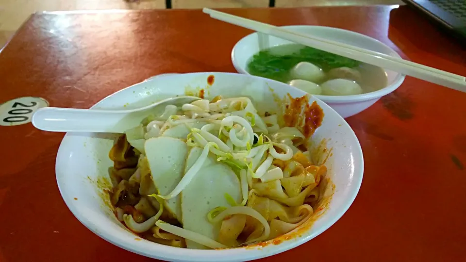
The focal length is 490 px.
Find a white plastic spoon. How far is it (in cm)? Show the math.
Position in the image: (100, 118)
Edges: (33, 123), (199, 99)
Size in the image = √((199 − 33)² + (123 − 99)²) = 168 px
Actual size ≈ 10.8 cm
Distance = focal length × actual size / size in the image = 490 × 10.8 / 168 = 31.5 cm
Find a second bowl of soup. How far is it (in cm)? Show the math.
Position in the image: (319, 67)
Edges: (233, 48), (399, 85)
Size in the image = √((399 − 233)² + (85 − 48)²) = 170 px
Actual size ≈ 15.2 cm
Distance = focal length × actual size / size in the image = 490 × 15.2 / 170 = 43.8 cm
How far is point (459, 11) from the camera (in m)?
0.56
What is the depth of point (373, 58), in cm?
38.0
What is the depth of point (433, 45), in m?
0.55
